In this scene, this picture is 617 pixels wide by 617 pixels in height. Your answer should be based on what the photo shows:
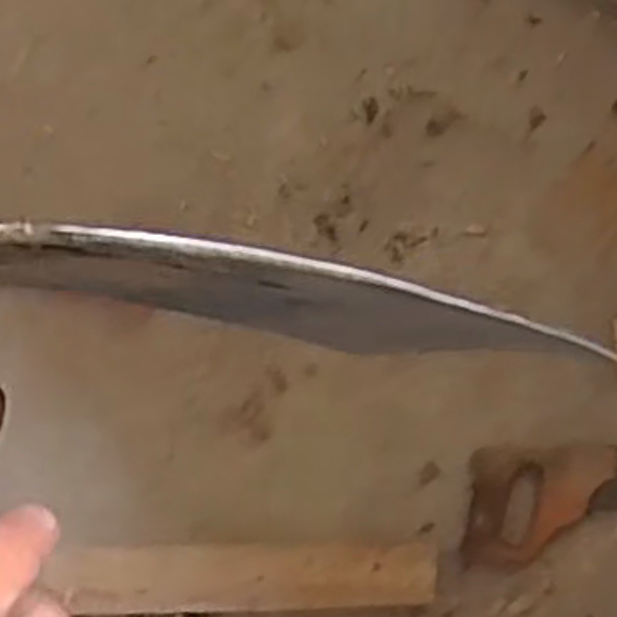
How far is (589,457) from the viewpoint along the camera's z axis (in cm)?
106.2

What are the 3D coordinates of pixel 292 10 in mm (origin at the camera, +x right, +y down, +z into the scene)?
(-15, -309, 1127)

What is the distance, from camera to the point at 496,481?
1070mm

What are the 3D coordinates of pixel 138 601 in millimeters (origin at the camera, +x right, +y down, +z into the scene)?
(-155, 273, 1074)

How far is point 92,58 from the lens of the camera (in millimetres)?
1125

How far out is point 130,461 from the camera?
1.10 meters

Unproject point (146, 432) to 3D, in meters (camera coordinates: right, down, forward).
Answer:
(-0.154, 0.119, 1.103)

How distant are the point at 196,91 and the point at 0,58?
19.2cm

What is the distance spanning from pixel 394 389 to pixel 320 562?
0.18 meters

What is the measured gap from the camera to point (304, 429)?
3.625ft

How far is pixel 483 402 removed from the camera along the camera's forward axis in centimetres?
107.8

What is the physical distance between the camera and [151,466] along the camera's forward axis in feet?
3.60

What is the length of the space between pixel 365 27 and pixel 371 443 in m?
0.42

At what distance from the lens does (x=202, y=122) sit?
112.1cm

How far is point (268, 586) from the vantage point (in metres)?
1.08

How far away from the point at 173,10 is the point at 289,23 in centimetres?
11.9

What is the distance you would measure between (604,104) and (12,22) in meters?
0.60
